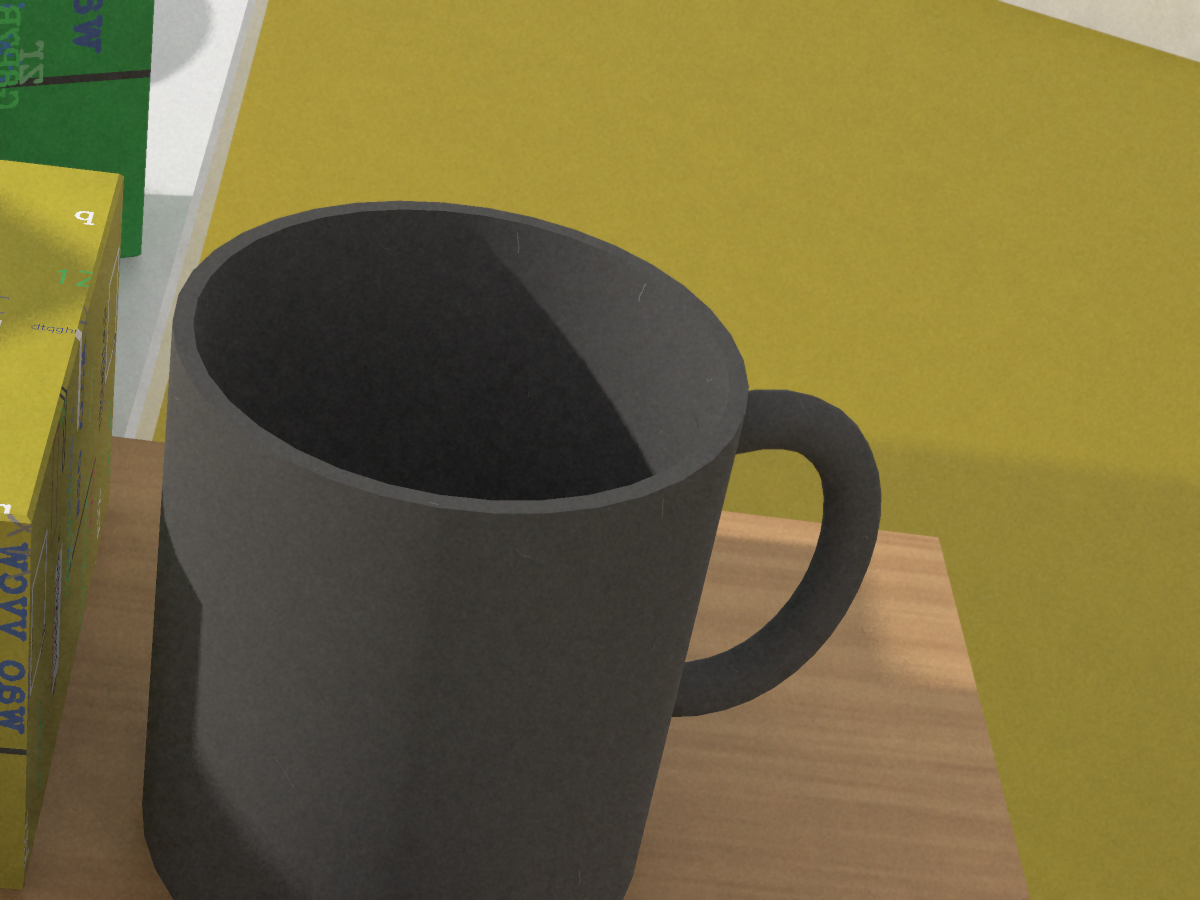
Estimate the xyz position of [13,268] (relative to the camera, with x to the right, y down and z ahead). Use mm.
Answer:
(-100, -31, 365)

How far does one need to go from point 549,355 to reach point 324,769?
0.089 meters

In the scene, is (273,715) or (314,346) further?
(314,346)

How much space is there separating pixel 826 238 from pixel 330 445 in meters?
1.991

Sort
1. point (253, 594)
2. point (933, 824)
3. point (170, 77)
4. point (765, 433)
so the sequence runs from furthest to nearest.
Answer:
point (170, 77)
point (933, 824)
point (765, 433)
point (253, 594)

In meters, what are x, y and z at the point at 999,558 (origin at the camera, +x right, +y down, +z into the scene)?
(0.351, 0.095, 1.887)

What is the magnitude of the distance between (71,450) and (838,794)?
0.155 m

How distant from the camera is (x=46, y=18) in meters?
0.481

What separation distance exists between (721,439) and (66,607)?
0.423ft

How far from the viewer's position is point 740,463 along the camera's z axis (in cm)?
194.4

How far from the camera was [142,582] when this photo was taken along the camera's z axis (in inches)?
16.63

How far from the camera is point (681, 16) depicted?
9.141 feet

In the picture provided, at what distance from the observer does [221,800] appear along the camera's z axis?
0.334 metres

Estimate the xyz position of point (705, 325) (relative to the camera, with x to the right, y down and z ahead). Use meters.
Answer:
(0.017, -0.020, 0.343)

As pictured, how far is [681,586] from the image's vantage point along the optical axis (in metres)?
0.324

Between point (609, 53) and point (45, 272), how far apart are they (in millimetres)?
2333

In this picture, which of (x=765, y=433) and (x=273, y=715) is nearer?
(x=273, y=715)

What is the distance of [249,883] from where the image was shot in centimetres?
33.9

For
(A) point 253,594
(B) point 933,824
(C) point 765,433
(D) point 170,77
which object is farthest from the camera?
(D) point 170,77

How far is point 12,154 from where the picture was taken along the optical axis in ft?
1.627

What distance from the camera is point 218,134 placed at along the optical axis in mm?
594

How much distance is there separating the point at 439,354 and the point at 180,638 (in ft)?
0.245
